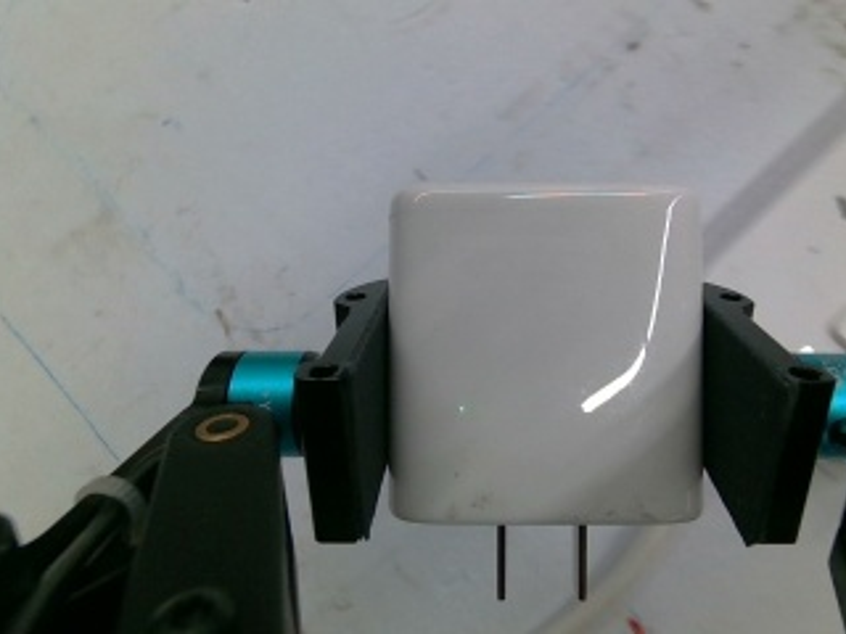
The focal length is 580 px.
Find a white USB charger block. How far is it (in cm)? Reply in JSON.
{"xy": [545, 273], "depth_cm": 8.9}
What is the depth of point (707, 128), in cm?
21.1
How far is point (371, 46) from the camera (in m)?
0.22
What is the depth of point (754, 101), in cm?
21.2
